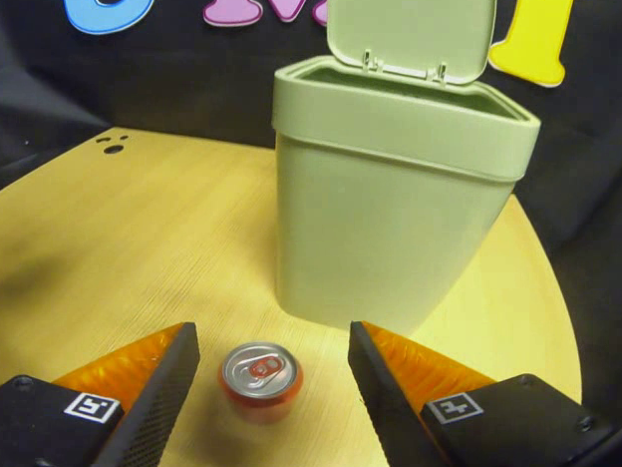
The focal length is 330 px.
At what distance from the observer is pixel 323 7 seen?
0.39m

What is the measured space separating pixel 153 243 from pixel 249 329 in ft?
0.67

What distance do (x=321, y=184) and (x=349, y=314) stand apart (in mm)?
165

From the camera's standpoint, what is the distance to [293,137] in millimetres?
195

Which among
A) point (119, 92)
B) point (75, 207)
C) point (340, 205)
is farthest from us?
point (119, 92)

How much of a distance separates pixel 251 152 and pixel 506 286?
574mm

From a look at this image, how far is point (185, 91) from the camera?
58.1 cm

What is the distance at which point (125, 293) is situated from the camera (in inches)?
13.12

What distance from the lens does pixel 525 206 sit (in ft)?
1.98

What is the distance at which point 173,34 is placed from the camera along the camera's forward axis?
462 mm

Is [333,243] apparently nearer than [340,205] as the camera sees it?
No

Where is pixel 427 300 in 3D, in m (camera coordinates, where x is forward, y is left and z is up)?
(0.270, -0.105, -0.070)

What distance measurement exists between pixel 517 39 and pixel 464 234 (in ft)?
1.41

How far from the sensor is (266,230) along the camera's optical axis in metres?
0.46

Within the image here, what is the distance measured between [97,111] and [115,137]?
0.352 feet

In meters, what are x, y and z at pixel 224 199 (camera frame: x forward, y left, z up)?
(0.517, 0.143, 0.063)

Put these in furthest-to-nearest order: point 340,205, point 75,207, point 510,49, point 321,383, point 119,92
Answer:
point 119,92 → point 75,207 → point 510,49 → point 321,383 → point 340,205

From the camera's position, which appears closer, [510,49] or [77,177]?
[510,49]

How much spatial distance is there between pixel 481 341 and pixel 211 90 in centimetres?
67.2

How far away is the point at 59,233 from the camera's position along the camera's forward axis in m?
0.39

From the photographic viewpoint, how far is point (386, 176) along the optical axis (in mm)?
194

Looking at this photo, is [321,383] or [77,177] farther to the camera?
[77,177]

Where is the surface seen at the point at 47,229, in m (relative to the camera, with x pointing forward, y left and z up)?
(0.396, 0.427, -0.008)
